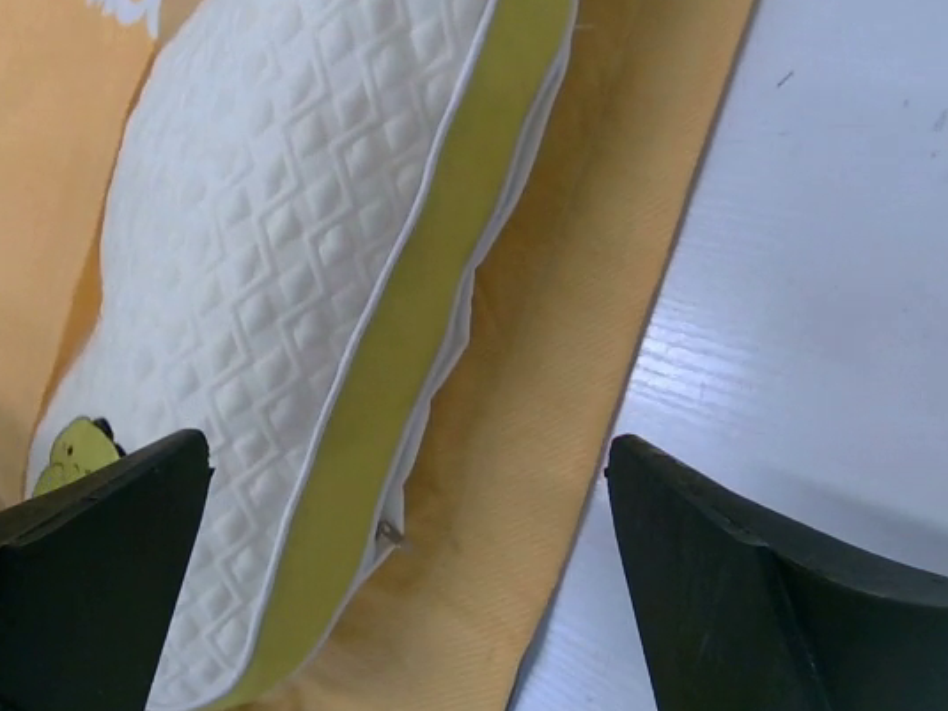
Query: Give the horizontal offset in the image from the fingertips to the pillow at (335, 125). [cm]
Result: 2 cm to the left.
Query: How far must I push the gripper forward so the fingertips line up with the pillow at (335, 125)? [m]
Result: 0.09 m.
